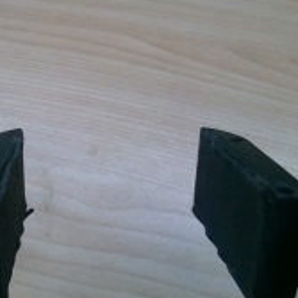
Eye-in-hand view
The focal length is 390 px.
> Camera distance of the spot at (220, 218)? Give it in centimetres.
9.5 cm
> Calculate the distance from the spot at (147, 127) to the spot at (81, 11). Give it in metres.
0.104 m
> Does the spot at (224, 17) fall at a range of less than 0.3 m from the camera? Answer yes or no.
yes
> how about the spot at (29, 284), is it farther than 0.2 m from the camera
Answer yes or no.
no
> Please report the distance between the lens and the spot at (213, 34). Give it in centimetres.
23.9 cm
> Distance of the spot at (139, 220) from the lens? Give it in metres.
0.176 m
